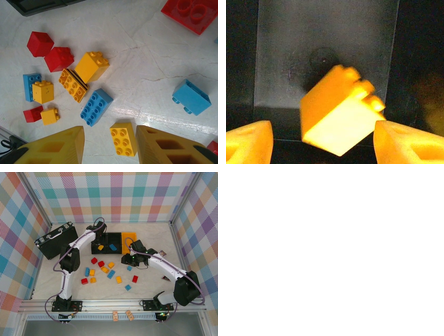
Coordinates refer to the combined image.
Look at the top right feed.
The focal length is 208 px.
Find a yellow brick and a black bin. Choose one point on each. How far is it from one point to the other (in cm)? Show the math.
Yellow brick: at (337, 111), depth ≈ 11.3 cm
Black bin: at (314, 5), depth ≈ 14.5 cm
Gap across the image ≈ 6.7 cm
Depth gap = 14.5 - 11.3 = 3.2 cm
Straight-line distance = √(gap across the image² + depth gap²) = √(6.7² + 3.2²) = 7.4 cm
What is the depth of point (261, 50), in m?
0.148
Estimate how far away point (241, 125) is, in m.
0.133
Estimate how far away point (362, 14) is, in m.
0.146
